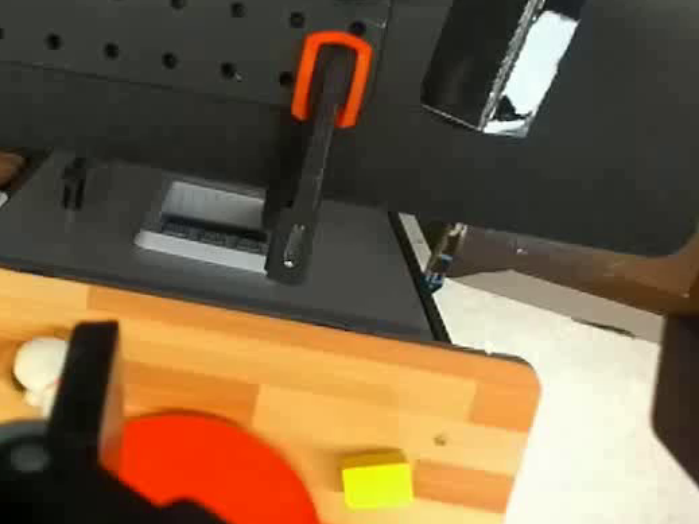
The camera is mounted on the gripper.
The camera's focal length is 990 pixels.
I'd like the distance from the camera to point x=322, y=460. (Unit: metres) Answer in a sentence. Point x=322, y=460 appears at a camera distance of 0.641 m.
So how far is point x=559, y=239 from point x=490, y=411? (Unit: metres) Answer in a sentence. Measured in 3D, the distance from point x=559, y=239 to point x=490, y=411 is 0.204 m.
What's the distance to point x=490, y=411 from the camera position? (Unit: metres) Answer in a sentence. As far as I can tell, point x=490, y=411 is 0.635 m from the camera.
